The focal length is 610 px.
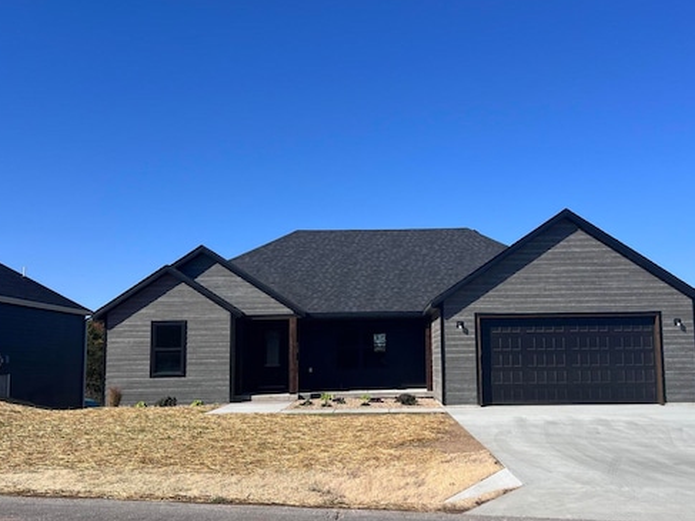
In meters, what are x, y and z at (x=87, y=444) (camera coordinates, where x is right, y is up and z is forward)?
(-4.85, -3.46, 11.62)

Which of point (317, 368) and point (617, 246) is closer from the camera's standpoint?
point (617, 246)

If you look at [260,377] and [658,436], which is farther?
[260,377]

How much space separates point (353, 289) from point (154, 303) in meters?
7.61

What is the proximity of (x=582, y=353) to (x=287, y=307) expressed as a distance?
1042cm

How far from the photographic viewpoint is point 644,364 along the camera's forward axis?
18764 millimetres

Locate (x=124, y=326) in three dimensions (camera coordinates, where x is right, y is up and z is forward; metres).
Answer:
(-7.71, -2.31, 21.66)

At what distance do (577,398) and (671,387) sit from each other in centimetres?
300

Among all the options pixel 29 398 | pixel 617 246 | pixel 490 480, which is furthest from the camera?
pixel 29 398

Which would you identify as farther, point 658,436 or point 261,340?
point 261,340

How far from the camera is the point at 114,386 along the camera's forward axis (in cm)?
2135

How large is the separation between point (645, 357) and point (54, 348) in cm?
2229

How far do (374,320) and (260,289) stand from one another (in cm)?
480

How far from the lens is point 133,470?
30.9ft

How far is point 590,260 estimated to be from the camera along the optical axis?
19.5 meters

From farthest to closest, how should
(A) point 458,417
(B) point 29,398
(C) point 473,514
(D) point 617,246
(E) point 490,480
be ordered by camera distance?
(B) point 29,398
(D) point 617,246
(A) point 458,417
(E) point 490,480
(C) point 473,514

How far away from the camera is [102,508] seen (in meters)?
7.32

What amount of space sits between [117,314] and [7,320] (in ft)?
13.3

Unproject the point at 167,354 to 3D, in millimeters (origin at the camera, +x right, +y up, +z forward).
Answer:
(-6255, -3313, 21611)

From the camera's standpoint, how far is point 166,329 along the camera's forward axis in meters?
21.7

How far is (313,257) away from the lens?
27952mm

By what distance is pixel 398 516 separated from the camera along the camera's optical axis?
6.96 meters

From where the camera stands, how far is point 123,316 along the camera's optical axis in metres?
21.7
